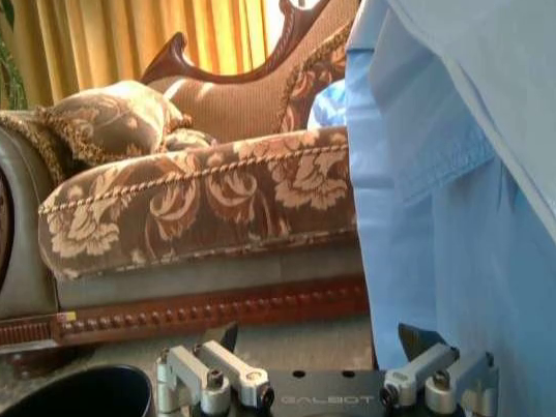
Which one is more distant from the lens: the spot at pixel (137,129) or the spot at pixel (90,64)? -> The spot at pixel (90,64)
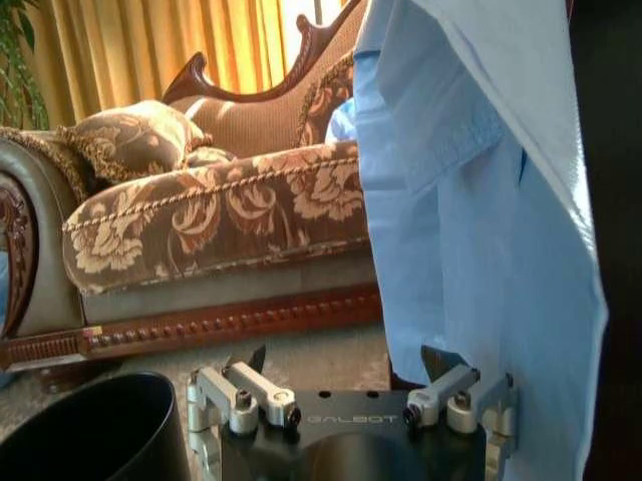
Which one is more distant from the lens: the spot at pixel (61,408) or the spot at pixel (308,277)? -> The spot at pixel (308,277)
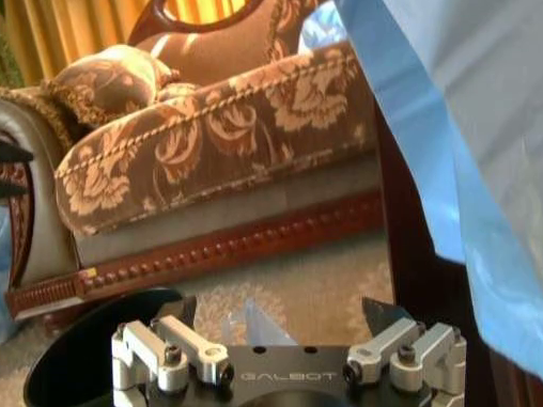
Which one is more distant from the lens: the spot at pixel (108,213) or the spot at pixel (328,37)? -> The spot at pixel (328,37)
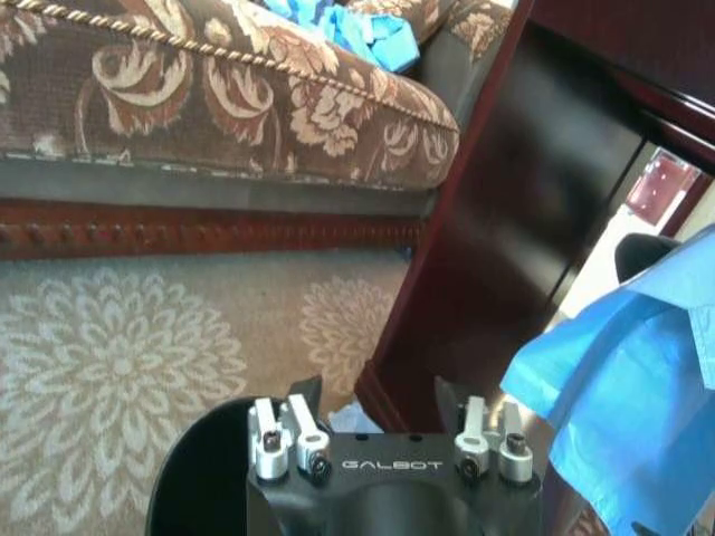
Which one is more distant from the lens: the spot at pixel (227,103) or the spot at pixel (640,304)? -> The spot at pixel (227,103)
